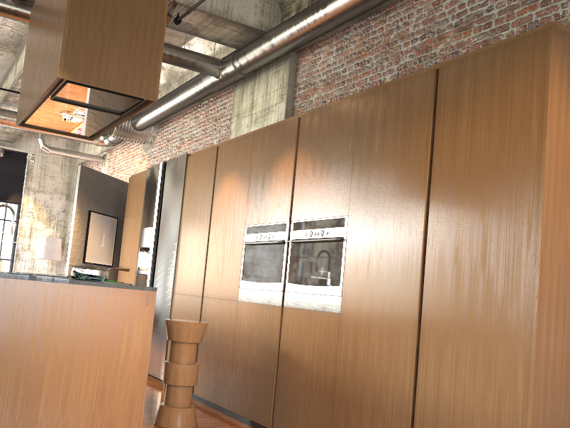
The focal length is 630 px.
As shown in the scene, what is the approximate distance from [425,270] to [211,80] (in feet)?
18.4

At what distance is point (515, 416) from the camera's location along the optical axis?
357 centimetres

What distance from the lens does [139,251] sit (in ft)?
30.5

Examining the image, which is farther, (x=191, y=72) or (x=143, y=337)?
(x=191, y=72)

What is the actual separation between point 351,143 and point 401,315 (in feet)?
5.11

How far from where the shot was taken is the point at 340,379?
4.93 metres

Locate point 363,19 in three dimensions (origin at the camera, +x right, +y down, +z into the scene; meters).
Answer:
(0.85, -2.11, 6.95)

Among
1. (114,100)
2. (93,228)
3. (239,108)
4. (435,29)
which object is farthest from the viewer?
(93,228)

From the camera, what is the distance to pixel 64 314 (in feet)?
12.4

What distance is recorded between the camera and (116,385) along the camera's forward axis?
3.92 metres

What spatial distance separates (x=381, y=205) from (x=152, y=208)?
16.5 feet

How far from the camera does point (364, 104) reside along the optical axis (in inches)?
205

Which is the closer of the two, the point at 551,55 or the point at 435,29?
the point at 551,55

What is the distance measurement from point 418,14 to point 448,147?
2.39m

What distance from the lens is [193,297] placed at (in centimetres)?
749

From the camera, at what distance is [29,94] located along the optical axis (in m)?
4.85

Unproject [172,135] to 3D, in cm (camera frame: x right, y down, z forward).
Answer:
(-205, -142, 1145)

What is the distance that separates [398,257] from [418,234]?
0.25 meters

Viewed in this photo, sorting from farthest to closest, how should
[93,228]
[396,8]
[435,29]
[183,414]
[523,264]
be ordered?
[93,228] → [396,8] → [435,29] → [183,414] → [523,264]

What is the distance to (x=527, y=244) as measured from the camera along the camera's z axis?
368cm

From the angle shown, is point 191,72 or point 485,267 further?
point 191,72

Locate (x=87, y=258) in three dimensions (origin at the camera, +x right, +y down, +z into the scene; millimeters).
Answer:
(-3339, 742, 10487)

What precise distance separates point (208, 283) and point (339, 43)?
10.3ft
